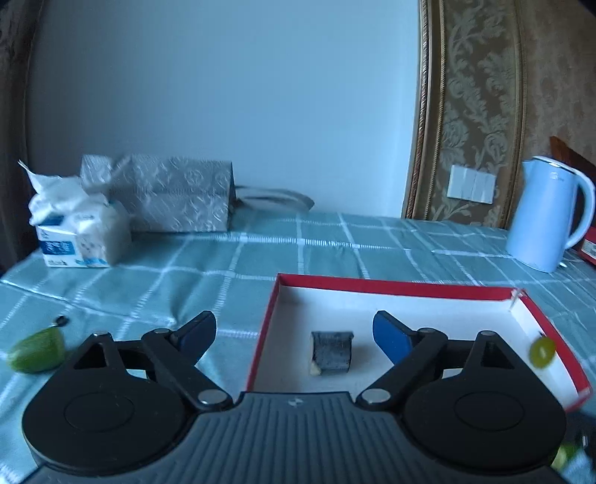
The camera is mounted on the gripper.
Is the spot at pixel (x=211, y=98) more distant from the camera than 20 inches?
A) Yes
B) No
A
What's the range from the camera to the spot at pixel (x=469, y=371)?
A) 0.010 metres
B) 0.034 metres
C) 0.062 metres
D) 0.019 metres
C
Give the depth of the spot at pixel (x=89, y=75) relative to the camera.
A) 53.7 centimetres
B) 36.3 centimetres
A
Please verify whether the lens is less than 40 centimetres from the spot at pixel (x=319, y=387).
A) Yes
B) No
A
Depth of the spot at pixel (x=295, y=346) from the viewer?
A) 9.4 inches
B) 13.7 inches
A
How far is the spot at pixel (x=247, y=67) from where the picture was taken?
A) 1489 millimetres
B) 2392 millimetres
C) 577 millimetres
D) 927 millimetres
C
